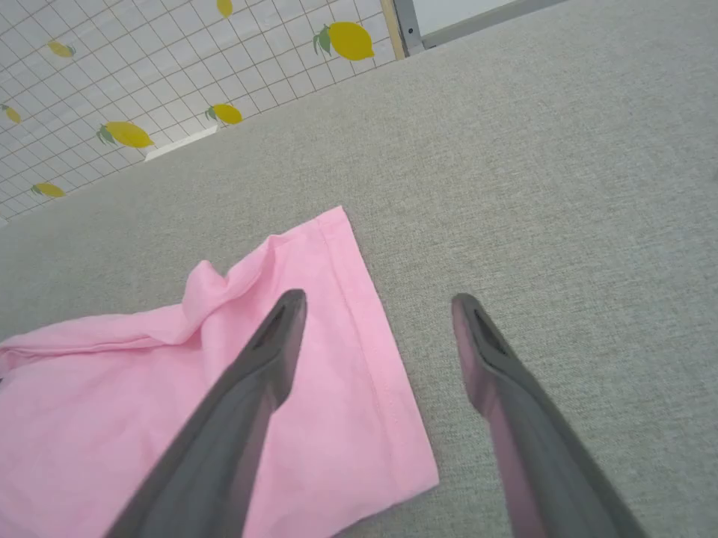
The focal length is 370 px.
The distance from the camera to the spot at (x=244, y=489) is 2.6 in.
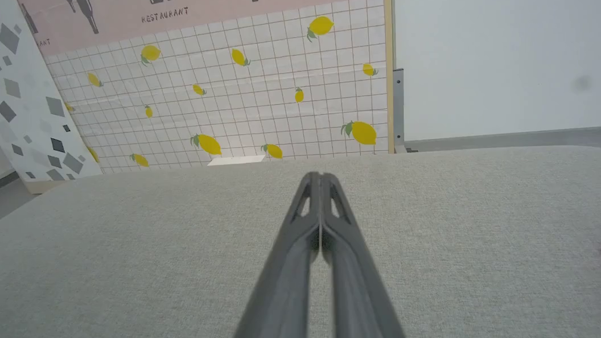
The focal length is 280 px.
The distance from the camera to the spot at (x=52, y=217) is 17.6 in.
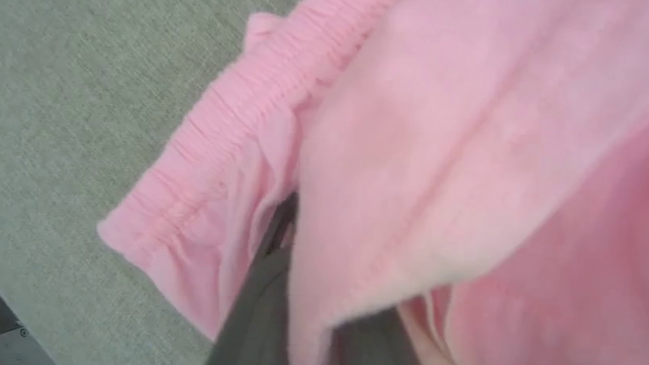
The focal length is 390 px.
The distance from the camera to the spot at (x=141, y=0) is 5.1 in.
